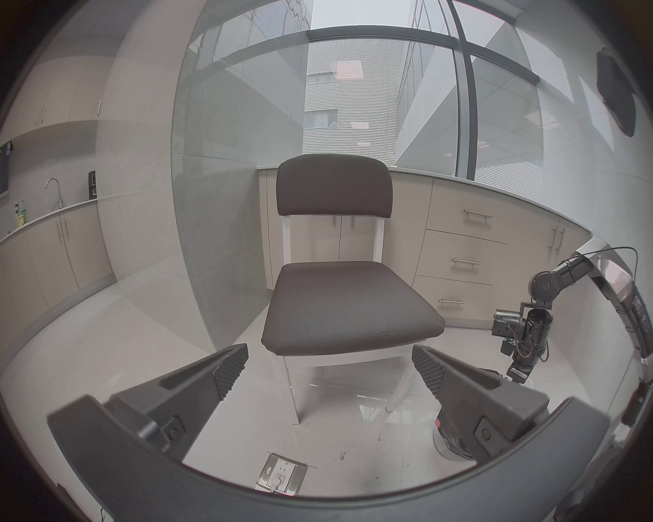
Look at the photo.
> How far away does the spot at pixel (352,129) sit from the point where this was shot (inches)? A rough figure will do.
approx. 48 inches
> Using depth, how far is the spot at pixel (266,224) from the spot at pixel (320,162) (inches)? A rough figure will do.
approx. 19 inches
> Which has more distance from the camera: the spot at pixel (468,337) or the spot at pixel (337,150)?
the spot at pixel (337,150)
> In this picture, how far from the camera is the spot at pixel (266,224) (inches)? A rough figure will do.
approx. 34 inches
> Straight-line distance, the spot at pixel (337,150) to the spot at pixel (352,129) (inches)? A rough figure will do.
approx. 9 inches
